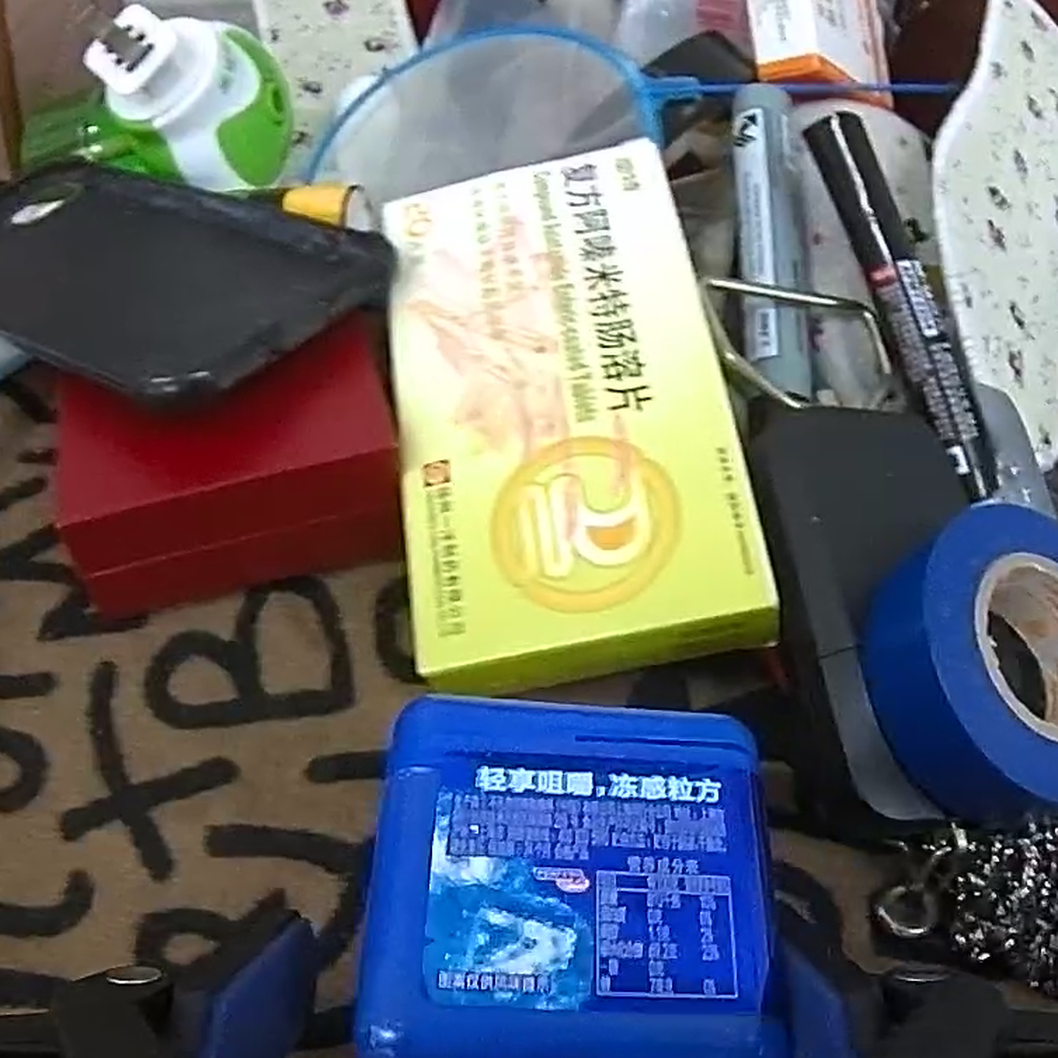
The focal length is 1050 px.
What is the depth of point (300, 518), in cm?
20.8
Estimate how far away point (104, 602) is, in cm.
20.8
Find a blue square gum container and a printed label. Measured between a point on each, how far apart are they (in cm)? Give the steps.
Blue square gum container: pixel (561, 985), depth ≈ 11.7 cm
Printed label: pixel (577, 884), depth ≈ 12.5 cm
Offset across the image ≈ 1.1 cm
Depth offset = 12.5 - 11.7 = 0.8 cm
Total distance = sqrt(offset across the image^2 + depth offset^2) = sqrt(1.1^2 + 0.8^2) = 1.4 cm
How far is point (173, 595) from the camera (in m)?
0.214
